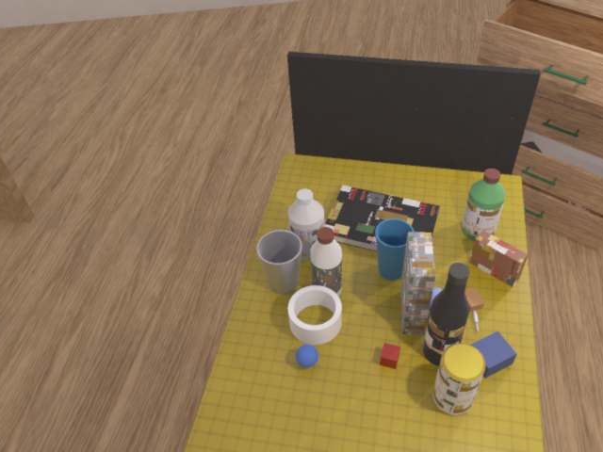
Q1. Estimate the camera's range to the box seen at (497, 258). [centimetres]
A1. The camera's distance to the box seen at (497, 258) comes out to 107 cm.

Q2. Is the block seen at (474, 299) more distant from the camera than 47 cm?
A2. Yes

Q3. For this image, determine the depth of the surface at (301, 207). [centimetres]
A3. The estimated depth of the surface at (301, 207) from the camera is 108 cm.

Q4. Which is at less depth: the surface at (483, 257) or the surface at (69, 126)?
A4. In this photo, of the surface at (483, 257) and the surface at (69, 126), the one closer to the camera is the surface at (483, 257).

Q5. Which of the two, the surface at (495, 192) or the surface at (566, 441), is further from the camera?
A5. Of the surface at (495, 192) and the surface at (566, 441), the more distant from the viewpoint is the surface at (566, 441).

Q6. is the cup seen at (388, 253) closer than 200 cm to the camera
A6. Yes

